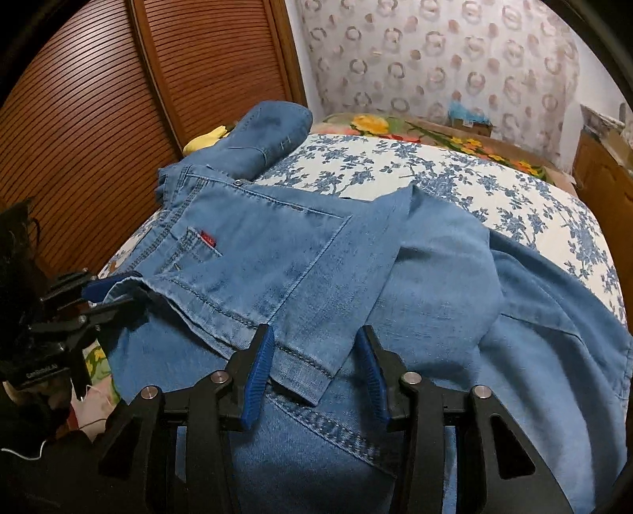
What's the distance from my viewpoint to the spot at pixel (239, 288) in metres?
~0.144 meters
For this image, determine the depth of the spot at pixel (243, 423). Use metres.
~0.063 meters
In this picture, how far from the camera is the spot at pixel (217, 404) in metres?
~0.065 meters
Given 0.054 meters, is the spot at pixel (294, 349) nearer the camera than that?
nope
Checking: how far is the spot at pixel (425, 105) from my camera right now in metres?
~1.416 meters
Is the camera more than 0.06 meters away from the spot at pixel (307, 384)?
yep
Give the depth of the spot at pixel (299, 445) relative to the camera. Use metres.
~0.086 meters
